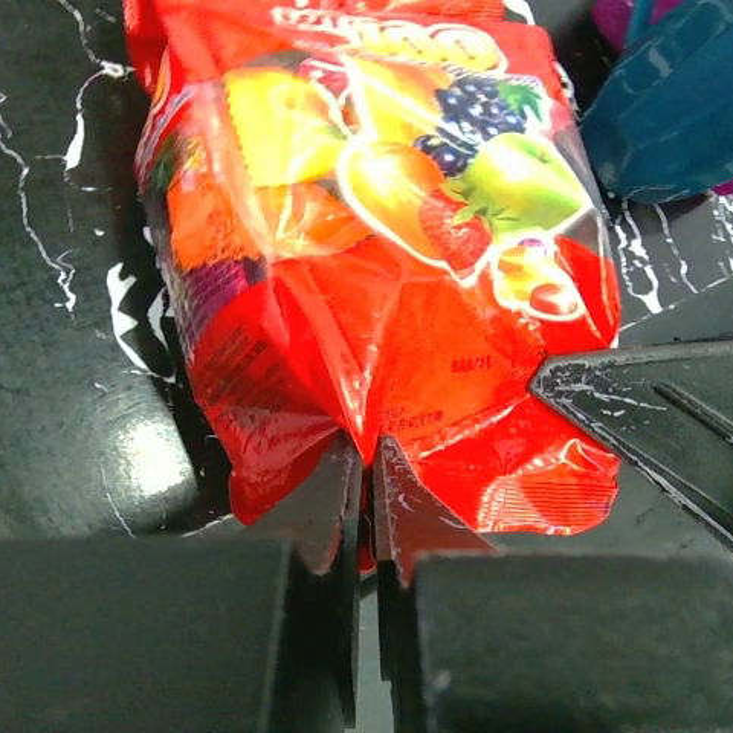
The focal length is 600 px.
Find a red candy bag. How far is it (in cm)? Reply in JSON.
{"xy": [368, 190], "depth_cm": 14.1}
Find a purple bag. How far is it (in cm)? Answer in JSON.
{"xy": [613, 23], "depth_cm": 30.2}
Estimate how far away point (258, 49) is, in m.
0.14
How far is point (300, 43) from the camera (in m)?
0.15
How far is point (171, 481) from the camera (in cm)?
17.6
